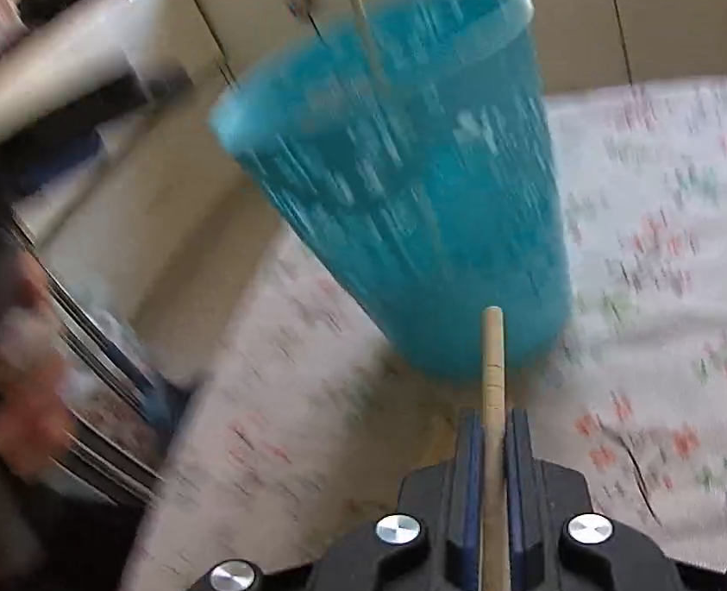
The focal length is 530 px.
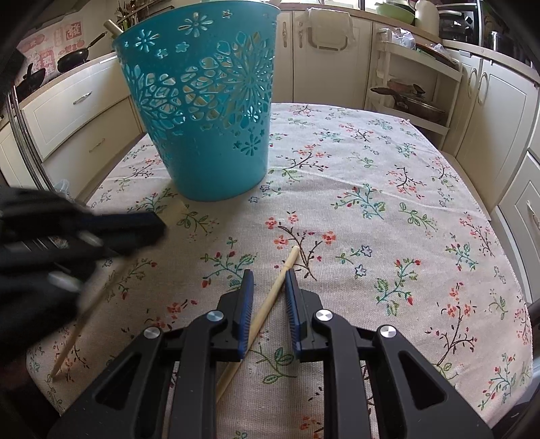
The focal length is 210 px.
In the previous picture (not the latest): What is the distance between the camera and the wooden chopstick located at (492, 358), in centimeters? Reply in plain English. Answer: I'd estimate 14.0 centimeters.
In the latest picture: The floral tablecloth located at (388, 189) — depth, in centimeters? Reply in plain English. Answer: Maybe 18.2 centimeters.
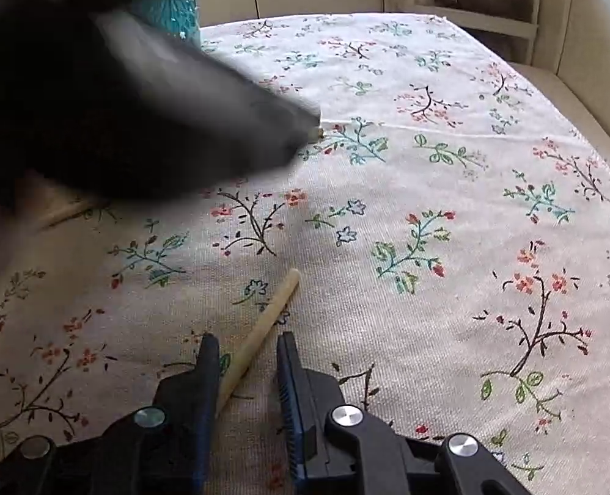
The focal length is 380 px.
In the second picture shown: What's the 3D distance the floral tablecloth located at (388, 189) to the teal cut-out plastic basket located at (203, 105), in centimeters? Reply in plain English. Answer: Around 18.1 centimeters, point to point.
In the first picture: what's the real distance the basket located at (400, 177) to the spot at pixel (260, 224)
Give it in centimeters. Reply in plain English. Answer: 133.7 centimeters or so.
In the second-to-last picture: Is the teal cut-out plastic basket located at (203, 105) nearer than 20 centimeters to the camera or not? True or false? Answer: true
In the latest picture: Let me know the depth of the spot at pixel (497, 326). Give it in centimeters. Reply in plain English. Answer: It's roughly 12.9 centimeters from the lens.
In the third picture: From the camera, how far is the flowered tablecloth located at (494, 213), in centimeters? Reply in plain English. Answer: 16.9 centimeters.
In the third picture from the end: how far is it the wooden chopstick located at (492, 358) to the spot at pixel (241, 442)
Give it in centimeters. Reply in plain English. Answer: The distance is about 20.9 centimeters.
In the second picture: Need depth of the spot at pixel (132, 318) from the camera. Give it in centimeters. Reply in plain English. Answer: That's 11.0 centimeters.
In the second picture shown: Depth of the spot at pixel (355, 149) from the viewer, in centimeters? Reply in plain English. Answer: Looks like 23.3 centimeters.
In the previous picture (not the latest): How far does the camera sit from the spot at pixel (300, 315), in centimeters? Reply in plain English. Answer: It's 8.1 centimeters away.
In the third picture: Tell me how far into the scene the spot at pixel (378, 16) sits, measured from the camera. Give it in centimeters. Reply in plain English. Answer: Estimated at 36.4 centimeters.
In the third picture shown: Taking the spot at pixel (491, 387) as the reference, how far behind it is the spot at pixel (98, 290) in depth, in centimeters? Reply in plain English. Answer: About 3.6 centimeters.
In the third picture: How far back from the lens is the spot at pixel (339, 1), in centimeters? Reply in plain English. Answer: Roughly 91.1 centimeters from the viewpoint.
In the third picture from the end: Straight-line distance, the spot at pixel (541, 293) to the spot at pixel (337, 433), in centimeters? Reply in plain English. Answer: 12.9 centimeters or so.
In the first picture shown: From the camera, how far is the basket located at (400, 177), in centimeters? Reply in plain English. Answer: 17.2 centimeters, roughly.
